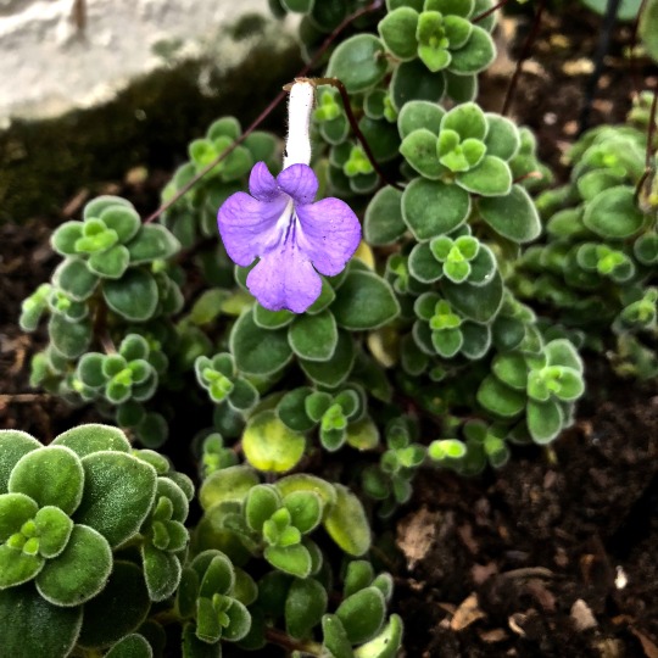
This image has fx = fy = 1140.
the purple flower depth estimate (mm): 244
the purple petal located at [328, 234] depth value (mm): 229
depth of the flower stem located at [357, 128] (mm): 257
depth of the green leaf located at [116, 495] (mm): 220
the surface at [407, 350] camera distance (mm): 295
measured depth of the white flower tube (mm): 237
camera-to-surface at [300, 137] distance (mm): 238
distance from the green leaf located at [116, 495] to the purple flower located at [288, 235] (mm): 66
